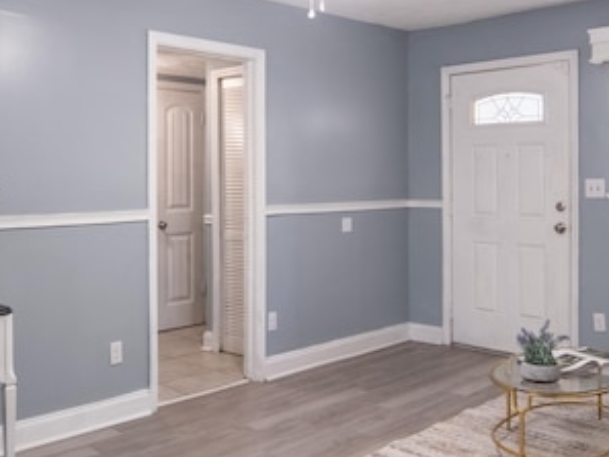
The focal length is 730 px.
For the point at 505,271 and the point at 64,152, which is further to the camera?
the point at 505,271

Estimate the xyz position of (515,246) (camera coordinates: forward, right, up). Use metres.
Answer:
(5.29, 1.51, -0.12)

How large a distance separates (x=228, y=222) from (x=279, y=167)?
77 cm

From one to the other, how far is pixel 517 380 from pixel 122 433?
78.3 inches

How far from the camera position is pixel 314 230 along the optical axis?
509 centimetres

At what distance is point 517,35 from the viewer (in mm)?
5155

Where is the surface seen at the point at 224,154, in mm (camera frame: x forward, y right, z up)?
(5306, -586, 546)

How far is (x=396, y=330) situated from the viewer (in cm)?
579

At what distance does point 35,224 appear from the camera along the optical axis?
142 inches

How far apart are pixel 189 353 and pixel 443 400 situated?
2000 mm

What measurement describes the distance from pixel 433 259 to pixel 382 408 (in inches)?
70.9

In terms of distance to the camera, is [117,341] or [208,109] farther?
[208,109]

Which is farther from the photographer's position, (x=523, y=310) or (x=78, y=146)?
(x=523, y=310)

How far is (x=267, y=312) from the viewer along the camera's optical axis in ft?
15.7

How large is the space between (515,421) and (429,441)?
547 mm

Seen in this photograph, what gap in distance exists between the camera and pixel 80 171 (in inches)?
149

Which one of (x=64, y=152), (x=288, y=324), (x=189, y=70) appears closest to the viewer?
(x=64, y=152)

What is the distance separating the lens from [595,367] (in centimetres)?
341

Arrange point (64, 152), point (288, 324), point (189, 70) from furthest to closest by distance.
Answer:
point (189, 70)
point (288, 324)
point (64, 152)

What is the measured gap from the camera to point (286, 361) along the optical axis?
4.91 metres

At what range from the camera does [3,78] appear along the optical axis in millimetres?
3438

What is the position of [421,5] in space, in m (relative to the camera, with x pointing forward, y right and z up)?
(4.87, 0.79, 1.53)

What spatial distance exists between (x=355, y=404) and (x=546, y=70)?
2.61m
